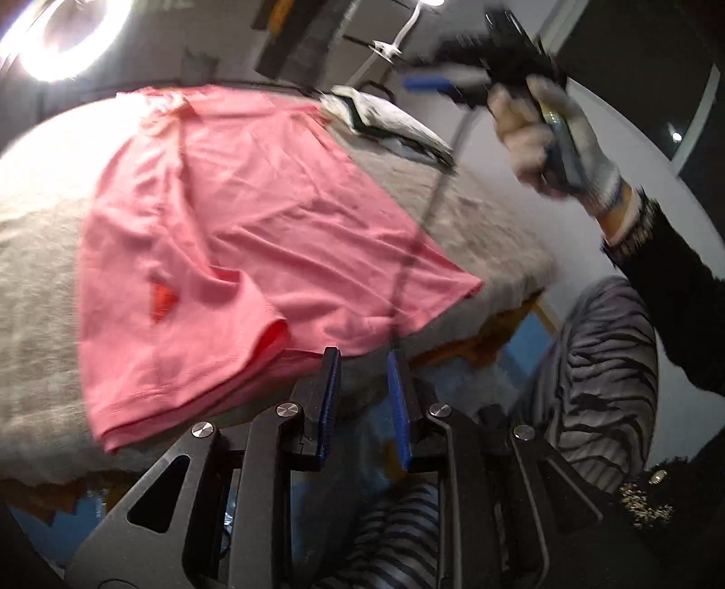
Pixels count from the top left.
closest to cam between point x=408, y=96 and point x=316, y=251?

Point x=316, y=251

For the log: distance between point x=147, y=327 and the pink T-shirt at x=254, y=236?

114 mm

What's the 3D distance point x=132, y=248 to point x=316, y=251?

153 mm

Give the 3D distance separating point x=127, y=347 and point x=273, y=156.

292 mm

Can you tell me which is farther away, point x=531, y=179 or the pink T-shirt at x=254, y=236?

The pink T-shirt at x=254, y=236

